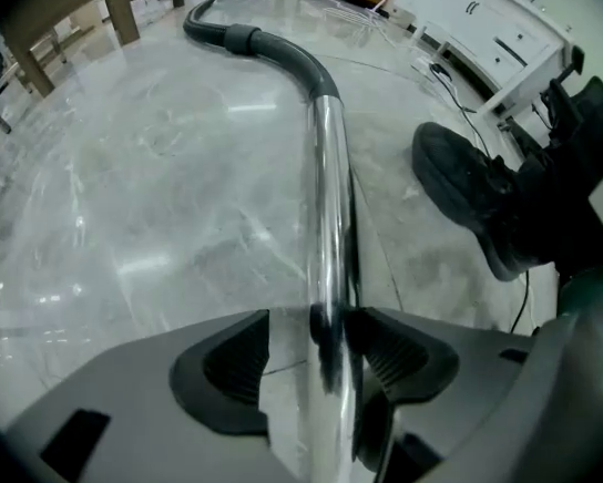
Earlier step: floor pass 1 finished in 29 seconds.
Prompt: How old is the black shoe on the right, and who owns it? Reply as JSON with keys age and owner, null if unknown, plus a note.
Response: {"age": null, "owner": null, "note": "can't tell either from the photo"}

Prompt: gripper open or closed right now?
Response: Closed around the metal tube

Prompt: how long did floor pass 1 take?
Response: Floor pass 1 took 29 seconds.

Prompt: Checking: how far is the chrome tube at (330,204) from my camera right now (inches)? Roughly is fine.
Response: 4 inches

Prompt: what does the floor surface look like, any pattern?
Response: It's glossy and pale grey with cloudy, marble-like mottling and bright light reflections.

